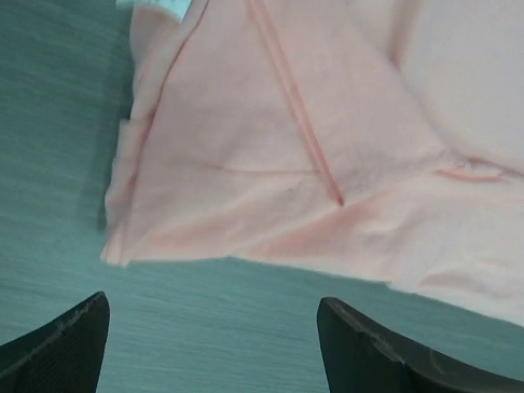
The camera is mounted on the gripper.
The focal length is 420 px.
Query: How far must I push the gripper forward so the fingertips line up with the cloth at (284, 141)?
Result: Around 5.1 in forward.
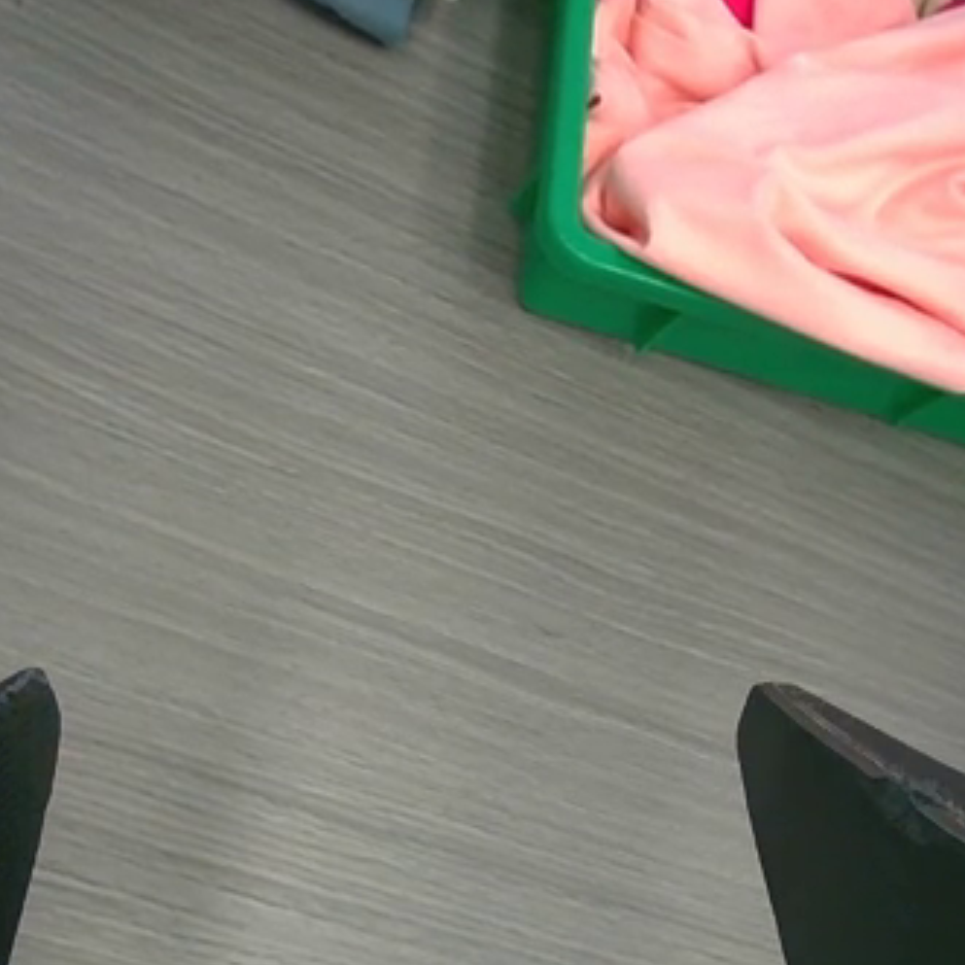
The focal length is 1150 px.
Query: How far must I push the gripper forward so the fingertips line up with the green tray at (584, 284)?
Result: Around 10.1 in forward.
